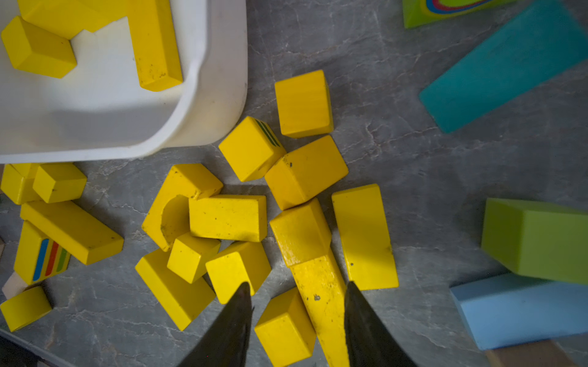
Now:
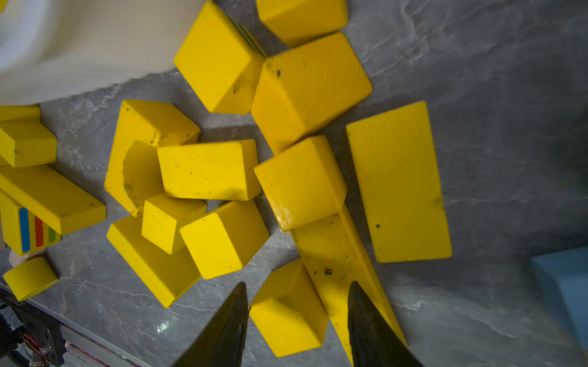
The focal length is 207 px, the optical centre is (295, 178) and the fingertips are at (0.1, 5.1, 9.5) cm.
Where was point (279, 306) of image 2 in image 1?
[279, 325]
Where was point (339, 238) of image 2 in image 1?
[325, 272]
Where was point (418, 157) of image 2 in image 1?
[375, 220]
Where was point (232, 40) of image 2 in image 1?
[262, 141]
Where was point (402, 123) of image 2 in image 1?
[366, 197]
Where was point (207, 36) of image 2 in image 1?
[244, 136]
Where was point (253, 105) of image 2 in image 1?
[267, 173]
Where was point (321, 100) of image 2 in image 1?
[316, 181]
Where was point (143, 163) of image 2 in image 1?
[178, 210]
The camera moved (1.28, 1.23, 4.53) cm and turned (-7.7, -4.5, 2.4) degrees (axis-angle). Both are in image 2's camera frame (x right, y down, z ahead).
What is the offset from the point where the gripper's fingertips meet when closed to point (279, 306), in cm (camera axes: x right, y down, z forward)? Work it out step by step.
Match in image 1: (279, 325)
Lens distortion: small
Without the rotation = (279, 325) rotated by (7.7, 4.5, -2.4) degrees = (301, 287)
Shift in x = 301 - 279 = 22 px
Pixels from centre = 301 - 295 = 6 px
Depth = (focal length * move right - pixels from centre * move ahead) / shift = (207 * 1.28 - 6 * 4.53) / 22 = (264.96 - 27.18) / 22 = 237.78 / 22 = 10.8 cm
Right of the camera: about -0.8 cm
Down from the camera: about 6.3 cm
Offset = (right, down, depth) - fingertips = (-0.8, 6.3, 10.8) - (0.1, 5.1, 9.5) = (-0.9, 1.2, 1.3) cm
Would the fingertips close on that exact spot? maybe
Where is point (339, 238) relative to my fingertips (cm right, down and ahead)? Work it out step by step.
Match in image 1: (325, 272)
Lens distortion: small
Without the rotation = (325, 272) rotated by (7.7, 4.5, -2.4) degrees = (343, 240)
Shift in x = 343 - 339 = 4 px, too small to triangulate
Depth by eye: about 9.9 cm
Right of the camera: about 2.1 cm
Down from the camera: about 2.7 cm
Offset = (right, down, depth) - fingertips = (2.1, 2.7, 9.9) - (0.1, 5.1, 9.5) = (2.0, -2.4, 0.4) cm
Would the fingertips close on that exact spot? no
